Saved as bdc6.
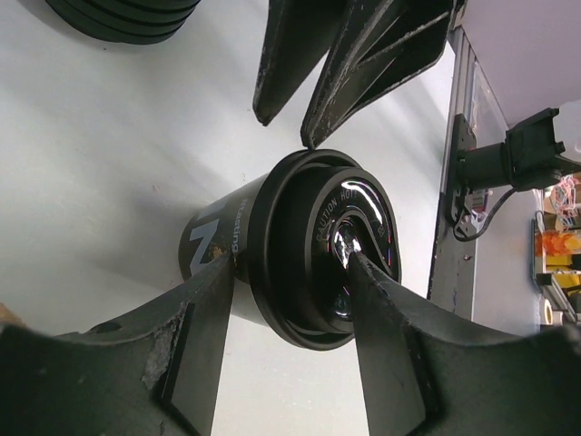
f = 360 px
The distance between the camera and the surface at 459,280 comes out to 487 mm.
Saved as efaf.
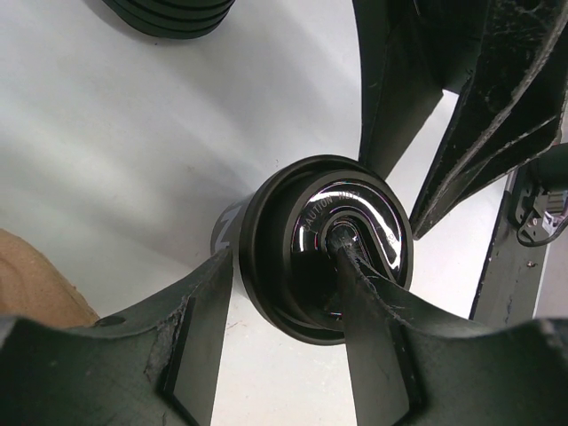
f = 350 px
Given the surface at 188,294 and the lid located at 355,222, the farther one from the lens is the lid located at 355,222.
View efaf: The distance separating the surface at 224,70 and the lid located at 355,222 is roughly 154 mm.
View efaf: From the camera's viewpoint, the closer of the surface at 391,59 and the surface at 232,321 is the surface at 391,59.
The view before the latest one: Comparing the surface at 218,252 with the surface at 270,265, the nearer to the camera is the surface at 270,265.
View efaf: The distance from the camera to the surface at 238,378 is 233 mm.
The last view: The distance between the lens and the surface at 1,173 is 173 mm.
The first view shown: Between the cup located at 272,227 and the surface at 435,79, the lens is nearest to the cup located at 272,227.
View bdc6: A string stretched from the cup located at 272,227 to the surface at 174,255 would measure 96 mm.
